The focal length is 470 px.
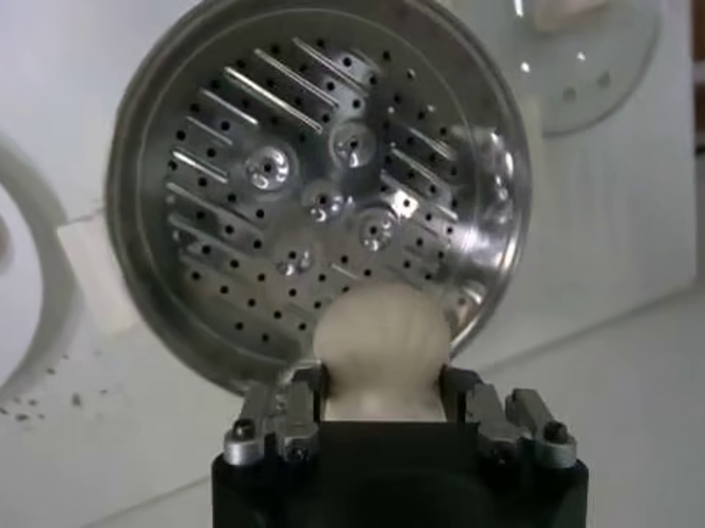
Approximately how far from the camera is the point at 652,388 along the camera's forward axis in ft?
1.770

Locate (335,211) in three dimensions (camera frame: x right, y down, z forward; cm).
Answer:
(-1.4, -4.3, 38.8)

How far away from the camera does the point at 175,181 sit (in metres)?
0.356

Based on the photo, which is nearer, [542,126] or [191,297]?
[191,297]

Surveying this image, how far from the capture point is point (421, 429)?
0.532ft

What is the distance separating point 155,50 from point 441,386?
9.66 inches

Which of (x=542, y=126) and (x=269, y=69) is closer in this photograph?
(x=269, y=69)

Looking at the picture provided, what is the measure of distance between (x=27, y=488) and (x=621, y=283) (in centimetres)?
79.4

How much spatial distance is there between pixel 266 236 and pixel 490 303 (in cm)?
18.5

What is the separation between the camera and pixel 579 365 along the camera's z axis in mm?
618

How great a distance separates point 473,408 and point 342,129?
25.0 centimetres

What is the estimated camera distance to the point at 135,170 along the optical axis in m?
0.328

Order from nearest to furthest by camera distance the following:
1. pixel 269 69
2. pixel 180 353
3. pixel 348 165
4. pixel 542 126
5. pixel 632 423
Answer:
1. pixel 180 353
2. pixel 269 69
3. pixel 348 165
4. pixel 632 423
5. pixel 542 126

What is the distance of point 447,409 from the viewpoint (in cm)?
22.7

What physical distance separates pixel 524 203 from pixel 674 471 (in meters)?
0.301

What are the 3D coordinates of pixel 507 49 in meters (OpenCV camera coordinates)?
(0.182, -0.252, 0.547)

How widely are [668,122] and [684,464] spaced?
17.29 inches

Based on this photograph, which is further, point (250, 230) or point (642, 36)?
point (642, 36)

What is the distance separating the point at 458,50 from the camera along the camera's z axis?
0.333m

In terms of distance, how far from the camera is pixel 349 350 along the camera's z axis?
229 millimetres

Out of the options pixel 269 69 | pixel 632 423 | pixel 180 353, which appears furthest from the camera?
pixel 632 423

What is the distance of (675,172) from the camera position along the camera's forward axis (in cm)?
64.3

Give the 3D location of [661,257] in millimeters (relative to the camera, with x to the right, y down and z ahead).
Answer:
(450, -9, 673)
